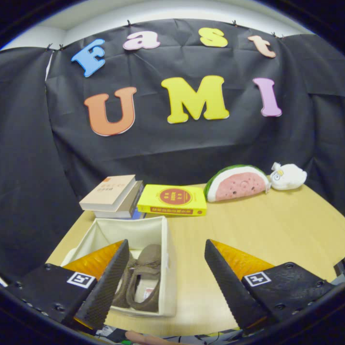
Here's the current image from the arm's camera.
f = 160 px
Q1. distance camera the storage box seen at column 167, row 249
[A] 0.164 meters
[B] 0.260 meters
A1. B

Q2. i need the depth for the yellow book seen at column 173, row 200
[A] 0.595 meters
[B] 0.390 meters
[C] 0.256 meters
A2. A

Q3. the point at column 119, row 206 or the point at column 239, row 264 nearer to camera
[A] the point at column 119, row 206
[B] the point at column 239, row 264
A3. B

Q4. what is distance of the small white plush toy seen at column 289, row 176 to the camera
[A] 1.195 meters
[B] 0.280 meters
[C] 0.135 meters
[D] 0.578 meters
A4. D

